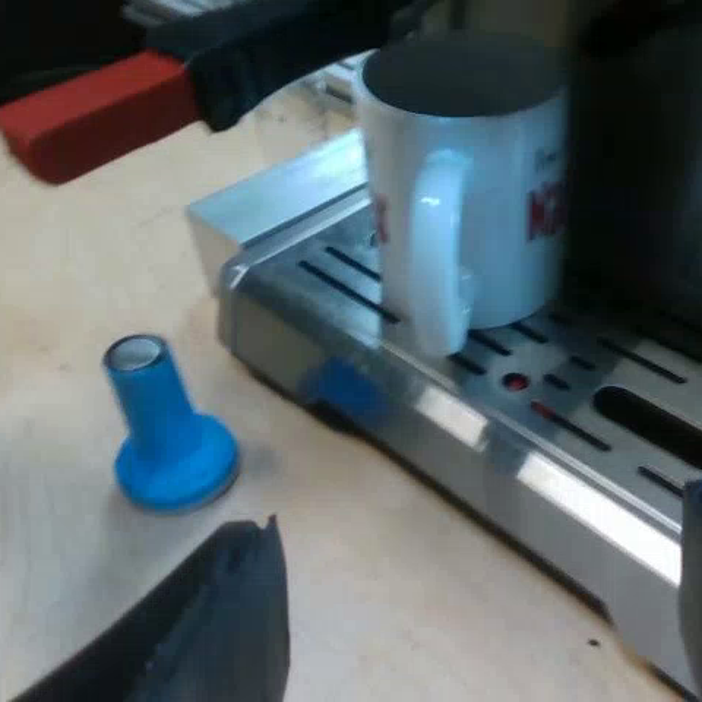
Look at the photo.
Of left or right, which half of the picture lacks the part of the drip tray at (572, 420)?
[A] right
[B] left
B
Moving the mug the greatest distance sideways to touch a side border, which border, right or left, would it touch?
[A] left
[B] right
A
